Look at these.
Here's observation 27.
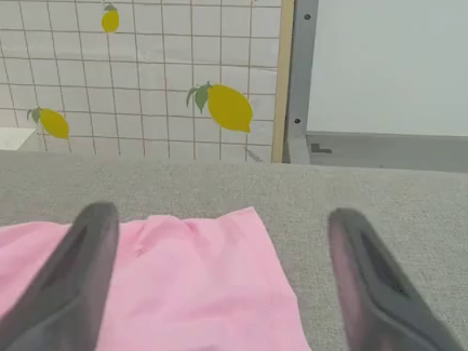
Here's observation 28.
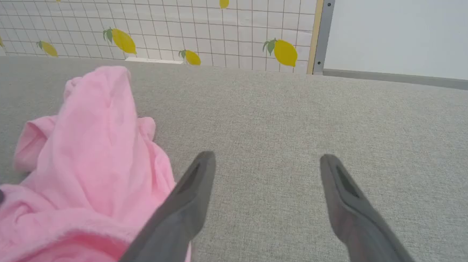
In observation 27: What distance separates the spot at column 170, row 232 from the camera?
12.5 inches.
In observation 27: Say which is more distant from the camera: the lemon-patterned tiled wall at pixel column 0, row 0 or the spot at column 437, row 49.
The spot at column 437, row 49.
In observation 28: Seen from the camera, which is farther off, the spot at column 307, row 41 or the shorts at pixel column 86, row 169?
The spot at column 307, row 41.
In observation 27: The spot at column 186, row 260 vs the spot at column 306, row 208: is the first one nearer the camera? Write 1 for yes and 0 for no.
1
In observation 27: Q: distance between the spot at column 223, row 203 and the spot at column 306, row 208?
2.4 inches.
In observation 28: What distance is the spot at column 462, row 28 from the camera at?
34.9 inches.
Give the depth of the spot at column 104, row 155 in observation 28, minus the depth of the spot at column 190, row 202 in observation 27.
-8.3 inches.
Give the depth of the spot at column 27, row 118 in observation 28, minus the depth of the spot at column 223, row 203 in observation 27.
-3.2 inches.
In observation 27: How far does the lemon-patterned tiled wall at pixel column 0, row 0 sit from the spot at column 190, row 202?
27.0 inches.
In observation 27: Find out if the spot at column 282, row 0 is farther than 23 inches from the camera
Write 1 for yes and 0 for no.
1
